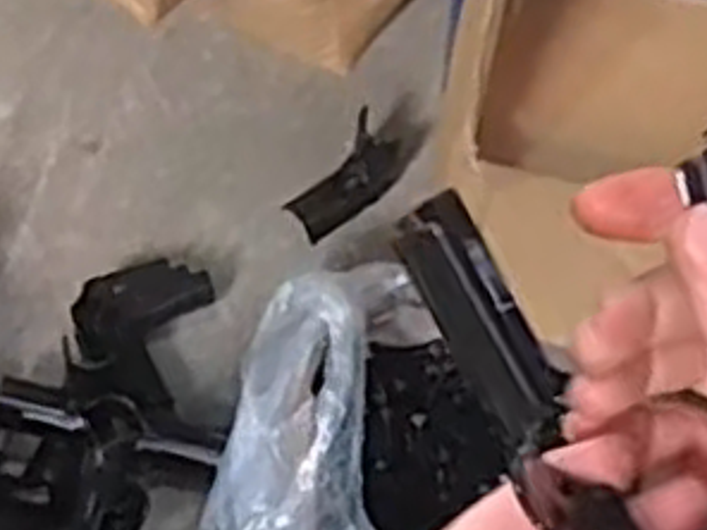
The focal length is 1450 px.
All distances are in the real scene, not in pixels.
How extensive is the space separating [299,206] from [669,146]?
8.92 inches

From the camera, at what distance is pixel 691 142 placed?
35.32 inches

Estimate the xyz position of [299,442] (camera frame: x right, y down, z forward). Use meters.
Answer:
(-0.027, 0.088, 0.719)

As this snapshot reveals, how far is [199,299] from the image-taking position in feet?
2.739

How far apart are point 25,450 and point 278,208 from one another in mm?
216

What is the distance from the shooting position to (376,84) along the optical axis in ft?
3.072

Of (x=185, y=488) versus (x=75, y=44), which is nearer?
(x=185, y=488)

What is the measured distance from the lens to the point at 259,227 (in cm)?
88.7

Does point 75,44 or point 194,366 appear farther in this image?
point 75,44

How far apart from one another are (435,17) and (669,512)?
0.618 metres

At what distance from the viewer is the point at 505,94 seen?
35.31 inches

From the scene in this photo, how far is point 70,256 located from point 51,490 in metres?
0.158

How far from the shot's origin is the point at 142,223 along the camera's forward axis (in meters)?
0.880

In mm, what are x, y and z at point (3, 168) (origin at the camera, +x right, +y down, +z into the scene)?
(-219, -61, 892)

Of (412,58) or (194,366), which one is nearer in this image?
(194,366)

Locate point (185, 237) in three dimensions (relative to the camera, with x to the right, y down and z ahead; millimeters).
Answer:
(-103, -17, 877)

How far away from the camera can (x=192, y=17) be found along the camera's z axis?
94.4 cm

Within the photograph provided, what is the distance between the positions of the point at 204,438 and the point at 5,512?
0.123 m

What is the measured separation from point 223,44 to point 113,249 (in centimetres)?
16.9

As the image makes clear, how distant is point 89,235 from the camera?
873mm

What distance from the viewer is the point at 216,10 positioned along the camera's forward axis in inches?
37.31
